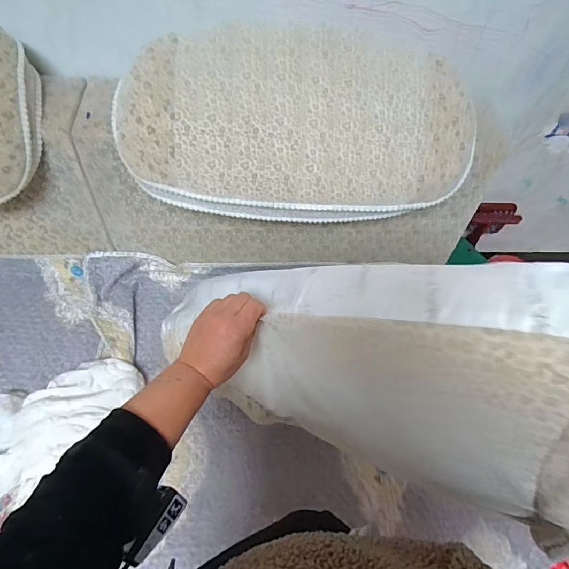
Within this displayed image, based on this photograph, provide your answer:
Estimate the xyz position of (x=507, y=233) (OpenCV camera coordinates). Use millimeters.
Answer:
(821, -188, 1430)

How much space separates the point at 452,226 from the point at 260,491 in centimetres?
81.5

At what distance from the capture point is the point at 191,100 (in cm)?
69.9

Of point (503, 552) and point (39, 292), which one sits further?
point (39, 292)

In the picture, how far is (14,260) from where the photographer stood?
1090 mm

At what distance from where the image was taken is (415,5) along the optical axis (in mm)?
780

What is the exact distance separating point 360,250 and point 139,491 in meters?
0.872

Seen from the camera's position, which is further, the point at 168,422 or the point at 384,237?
the point at 384,237

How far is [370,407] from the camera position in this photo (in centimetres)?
46.5

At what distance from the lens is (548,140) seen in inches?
42.92

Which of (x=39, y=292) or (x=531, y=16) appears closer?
(x=531, y=16)

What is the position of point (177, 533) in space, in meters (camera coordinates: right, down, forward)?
(-0.217, 0.508, 0.791)

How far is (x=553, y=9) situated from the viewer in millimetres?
803

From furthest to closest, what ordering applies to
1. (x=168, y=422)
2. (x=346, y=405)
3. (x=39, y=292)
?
1. (x=39, y=292)
2. (x=346, y=405)
3. (x=168, y=422)

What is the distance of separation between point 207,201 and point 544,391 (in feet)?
2.185

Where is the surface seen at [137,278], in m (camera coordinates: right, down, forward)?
(-0.413, -0.016, 1.088)

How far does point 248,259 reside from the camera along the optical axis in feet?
3.656

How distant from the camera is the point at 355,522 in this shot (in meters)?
0.813

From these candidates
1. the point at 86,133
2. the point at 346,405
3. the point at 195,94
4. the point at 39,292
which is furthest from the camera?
the point at 39,292

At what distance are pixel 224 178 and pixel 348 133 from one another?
0.809 feet

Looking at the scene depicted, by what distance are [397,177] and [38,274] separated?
0.997 meters

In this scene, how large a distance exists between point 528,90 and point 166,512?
1140 mm

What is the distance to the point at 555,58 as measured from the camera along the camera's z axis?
884mm
